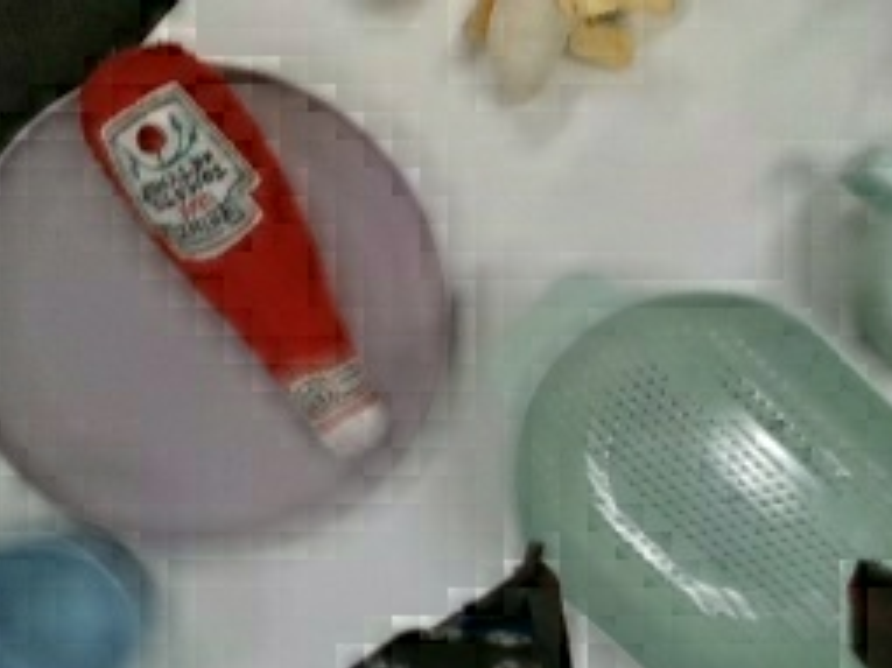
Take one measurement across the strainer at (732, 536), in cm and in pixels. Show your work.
True span: about 18.7 cm
Edge pixels: (628, 652), (870, 385)
Apparent span = sqrt((870 - 628)^2 + (652 - 385)^2) = 360 px
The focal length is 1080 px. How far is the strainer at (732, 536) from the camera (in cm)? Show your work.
Depth = focal length * true span / apparent span = 1080 * 18.7 / 360 = 56.1 cm
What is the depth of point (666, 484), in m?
0.56
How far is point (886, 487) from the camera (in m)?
0.56
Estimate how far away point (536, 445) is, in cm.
56.4
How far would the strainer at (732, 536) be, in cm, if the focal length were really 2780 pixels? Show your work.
Depth = focal length * true span / apparent span = 2780 * 18.7 / 360 = 144.4 cm
